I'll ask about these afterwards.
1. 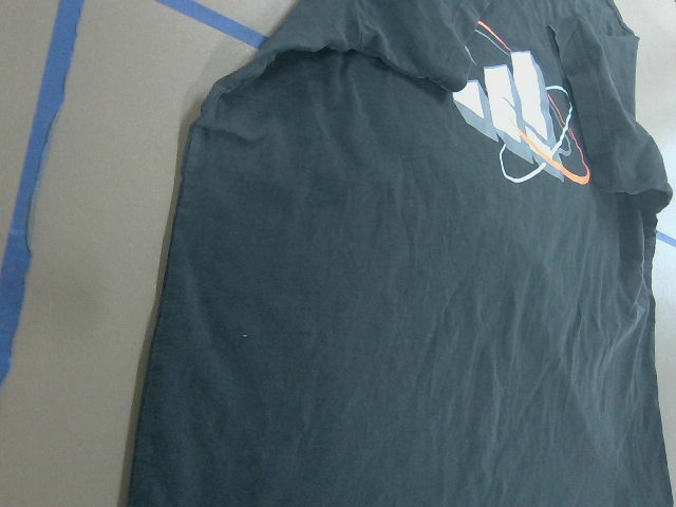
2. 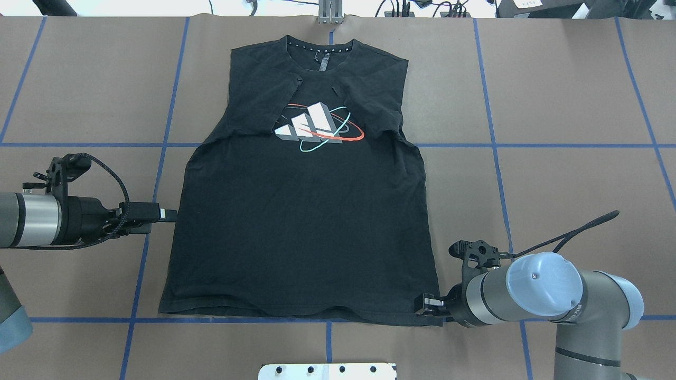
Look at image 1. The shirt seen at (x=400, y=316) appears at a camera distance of 329 millimeters.
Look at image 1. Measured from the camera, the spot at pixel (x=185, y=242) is 246 millimeters away.
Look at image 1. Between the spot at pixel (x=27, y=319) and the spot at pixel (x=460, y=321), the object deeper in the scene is the spot at pixel (x=460, y=321).
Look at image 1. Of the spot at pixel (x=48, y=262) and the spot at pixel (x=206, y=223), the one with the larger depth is the spot at pixel (x=206, y=223).
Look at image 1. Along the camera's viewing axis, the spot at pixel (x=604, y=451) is 470 millimeters out.
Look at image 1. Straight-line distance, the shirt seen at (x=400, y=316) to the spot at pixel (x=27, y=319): 213 millimeters.
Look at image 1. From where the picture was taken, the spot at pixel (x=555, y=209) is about 461 millimeters away.
